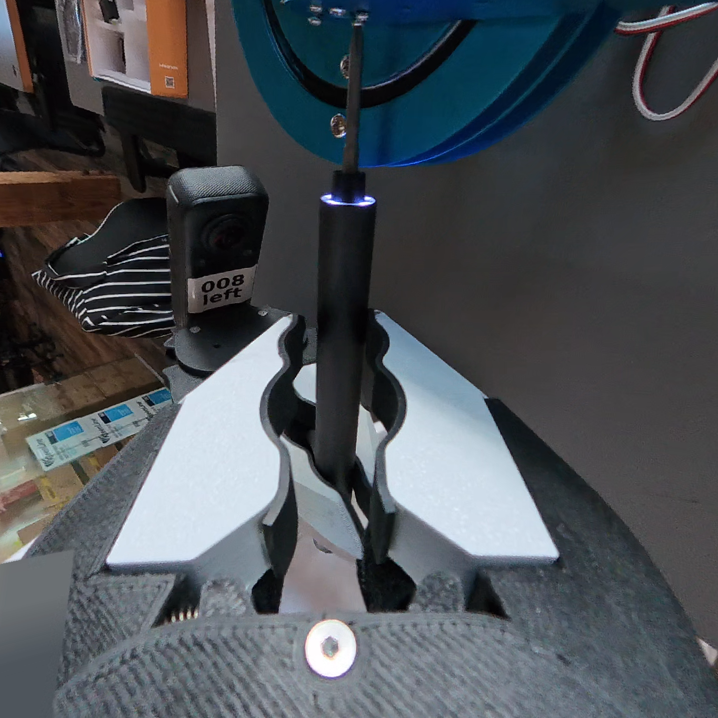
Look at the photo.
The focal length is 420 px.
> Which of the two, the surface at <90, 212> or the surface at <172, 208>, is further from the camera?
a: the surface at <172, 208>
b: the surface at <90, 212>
b
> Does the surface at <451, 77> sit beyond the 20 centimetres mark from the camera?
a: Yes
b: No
b
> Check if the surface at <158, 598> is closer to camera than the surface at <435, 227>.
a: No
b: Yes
b
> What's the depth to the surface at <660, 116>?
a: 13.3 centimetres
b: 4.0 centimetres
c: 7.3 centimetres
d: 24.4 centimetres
a
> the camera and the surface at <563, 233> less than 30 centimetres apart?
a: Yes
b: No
a
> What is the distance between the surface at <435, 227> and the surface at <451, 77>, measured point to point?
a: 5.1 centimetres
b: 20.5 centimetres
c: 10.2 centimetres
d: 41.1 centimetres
c
